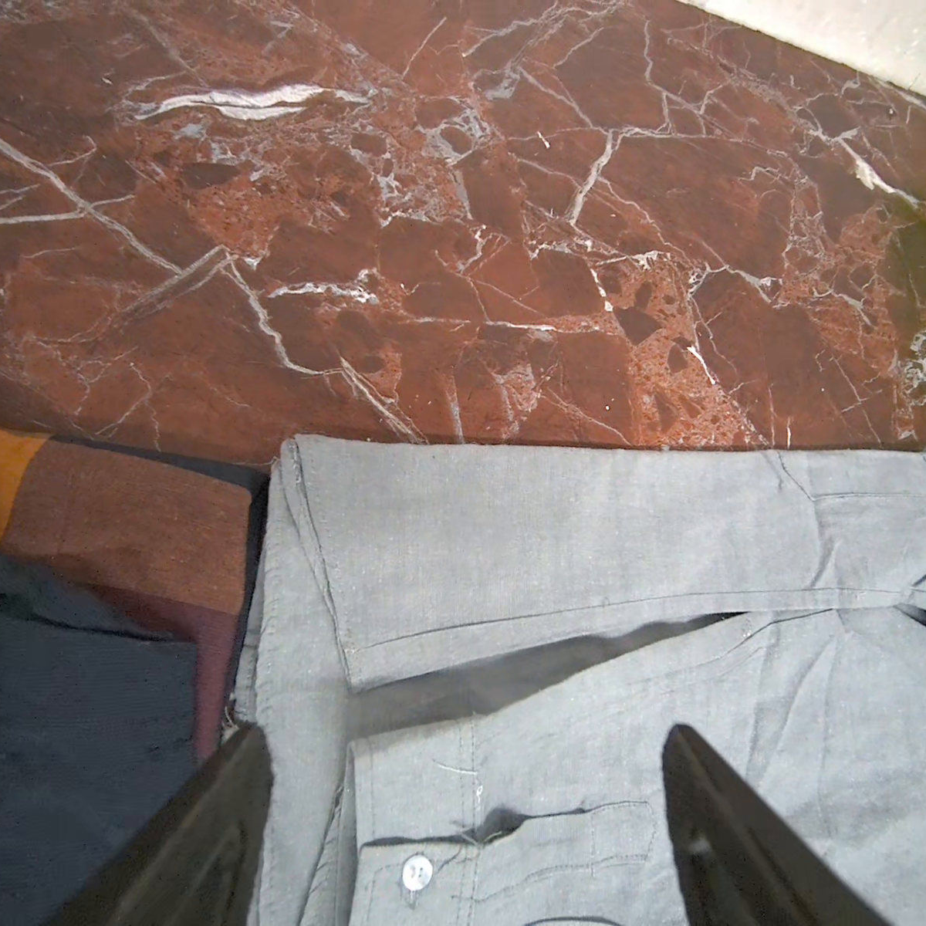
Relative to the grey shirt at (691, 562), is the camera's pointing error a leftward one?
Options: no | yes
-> yes
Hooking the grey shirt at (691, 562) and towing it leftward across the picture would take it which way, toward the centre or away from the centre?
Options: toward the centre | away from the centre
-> toward the centre
